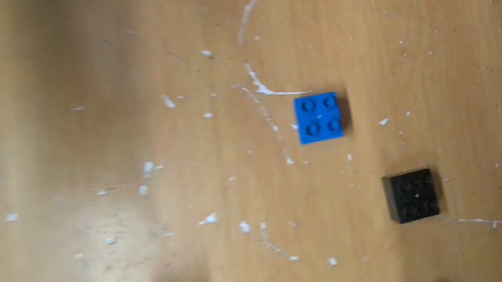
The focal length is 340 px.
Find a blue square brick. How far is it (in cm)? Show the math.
Position in the image: (317, 109)
Edge pixels: (314, 95), (323, 140)
Span in pixels = sqrt((323 - 314)**2 + (140 - 95)**2) = 46 px
Real span ~ 3.1 cm
Depth = focal length * real span / span in pixels = 340 * 3.1 / 46 = 22.9 cm
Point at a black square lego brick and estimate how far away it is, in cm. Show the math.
Position in the image: (410, 188)
Edge pixels: (388, 201), (435, 190)
Span in pixels = sqrt((435 - 388)**2 + (201 - 190)**2) = 48 px
Real span ~ 3.5 cm
Depth = focal length * real span / span in pixels = 340 * 3.5 / 48 = 24.8 cm
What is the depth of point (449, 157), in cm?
26.3
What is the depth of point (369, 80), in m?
0.266
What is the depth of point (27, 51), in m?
0.252
